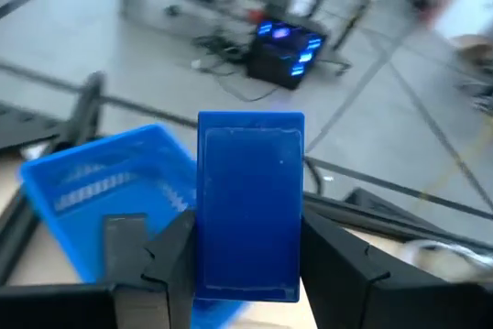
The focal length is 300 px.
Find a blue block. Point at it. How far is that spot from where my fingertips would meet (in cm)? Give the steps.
Where the fingertips would meet: at (243, 219), depth ≈ 11.0 cm
Blue block: at (250, 205), depth ≈ 9.3 cm
Forward = object depth - fingertip depth = 9.3 - 11.0 = -1.7 cm
Right of the fingertips ≈ 0.1 cm
Down from the fingertips ≈ -0.7 cm
Distance = √(forward² + right² + down²) = √((-1.7)² + 0.1² + (-0.7)²) = 1.8 cm
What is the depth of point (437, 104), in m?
3.14
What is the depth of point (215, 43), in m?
2.34
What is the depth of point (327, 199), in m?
0.34
